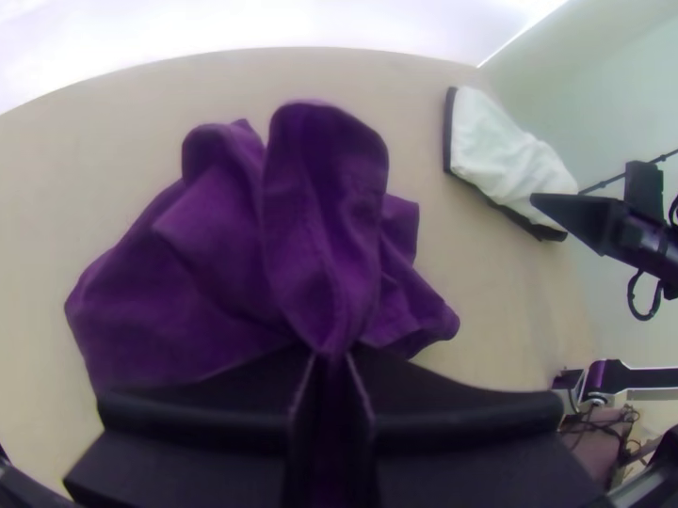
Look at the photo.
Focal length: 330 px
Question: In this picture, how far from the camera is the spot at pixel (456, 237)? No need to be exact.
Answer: It's roughly 42 cm from the lens.

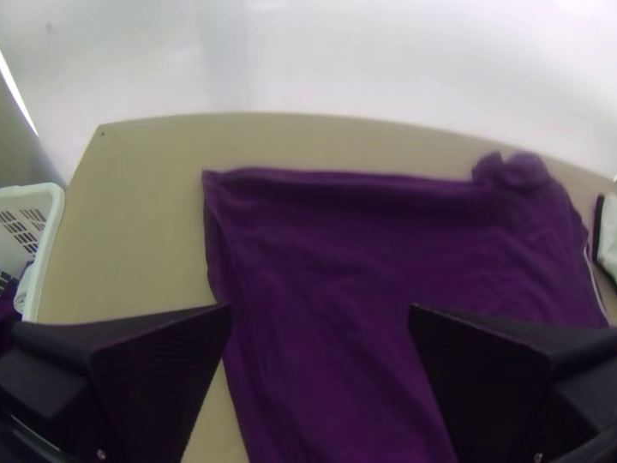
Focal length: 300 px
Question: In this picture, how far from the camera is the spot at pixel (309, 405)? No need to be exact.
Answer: It's roughly 24 cm from the lens.

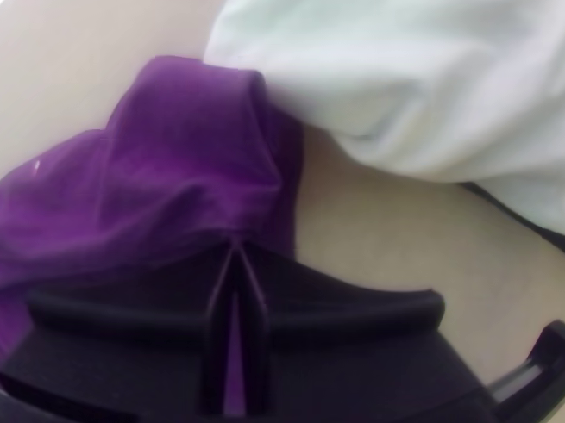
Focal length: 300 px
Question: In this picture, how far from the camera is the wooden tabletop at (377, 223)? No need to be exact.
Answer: It's roughly 15 cm from the lens.

